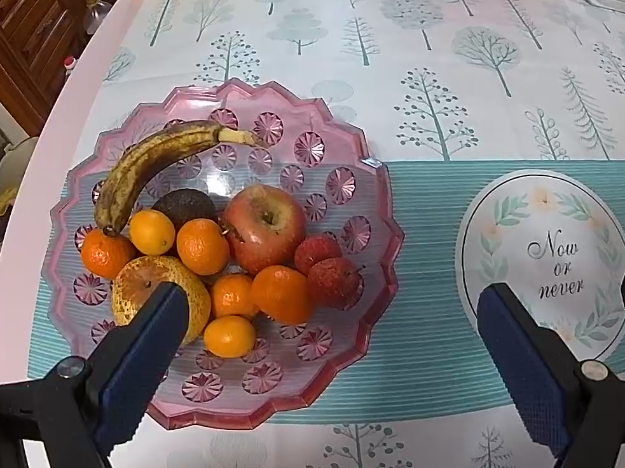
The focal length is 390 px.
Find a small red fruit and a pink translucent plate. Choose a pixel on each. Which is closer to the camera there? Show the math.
Small red fruit: pixel (318, 248), depth ≈ 26.7 cm
Pink translucent plate: pixel (315, 156), depth ≈ 32.3 cm
Depths: 26.7 < 32.3
Answer: small red fruit
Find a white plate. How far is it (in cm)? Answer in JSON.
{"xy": [537, 231], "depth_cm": 33.0}
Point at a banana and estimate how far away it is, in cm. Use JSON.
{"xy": [159, 150], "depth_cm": 29.8}
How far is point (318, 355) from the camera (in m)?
0.23
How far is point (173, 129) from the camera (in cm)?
30.7
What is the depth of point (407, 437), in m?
0.25
